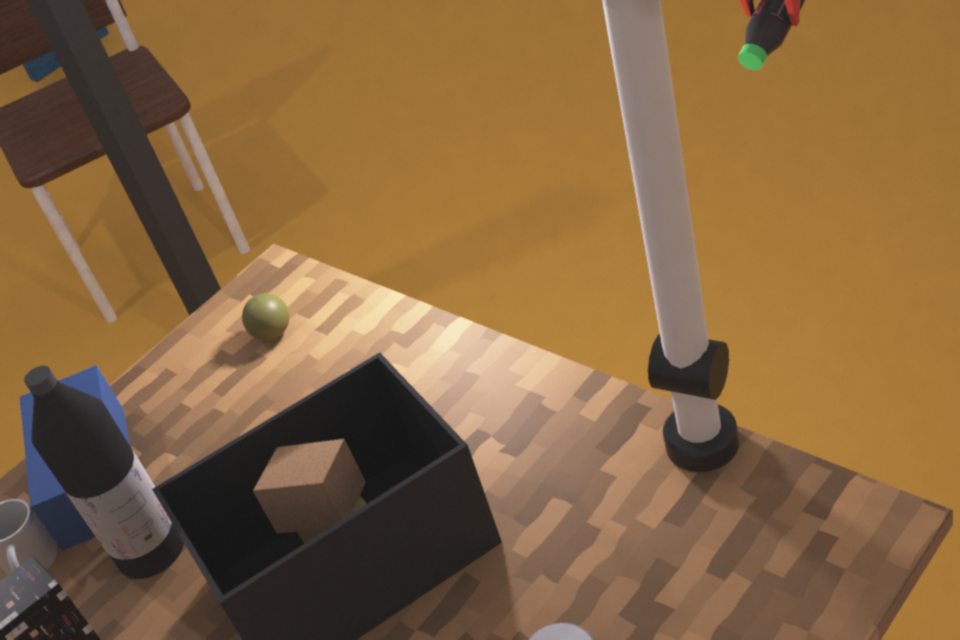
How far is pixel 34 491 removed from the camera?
5.176ft

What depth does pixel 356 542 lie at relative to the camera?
1.338 meters

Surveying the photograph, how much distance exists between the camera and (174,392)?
1795mm

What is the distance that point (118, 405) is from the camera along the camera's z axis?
176.9 cm

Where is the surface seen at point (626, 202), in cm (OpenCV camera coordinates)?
(35.8, -28.7, 312.3)

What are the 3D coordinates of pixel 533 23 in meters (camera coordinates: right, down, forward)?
(0.162, -0.898, 3.868)

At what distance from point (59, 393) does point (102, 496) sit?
5.43 inches

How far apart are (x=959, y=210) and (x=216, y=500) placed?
1.981 meters

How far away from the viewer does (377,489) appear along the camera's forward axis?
5.142 ft

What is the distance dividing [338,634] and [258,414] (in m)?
0.418

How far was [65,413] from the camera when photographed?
1394 millimetres

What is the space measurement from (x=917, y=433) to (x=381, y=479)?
1.257 metres

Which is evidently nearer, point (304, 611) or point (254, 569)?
point (304, 611)

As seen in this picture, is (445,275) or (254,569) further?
(445,275)

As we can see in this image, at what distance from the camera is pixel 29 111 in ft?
10.471

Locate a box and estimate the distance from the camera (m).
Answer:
(309, 486), 1.371 m

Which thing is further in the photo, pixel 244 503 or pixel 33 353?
pixel 33 353

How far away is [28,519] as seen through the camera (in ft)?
5.130

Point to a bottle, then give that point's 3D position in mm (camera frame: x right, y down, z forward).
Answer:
[765, 32], at (326, -329, 1460)
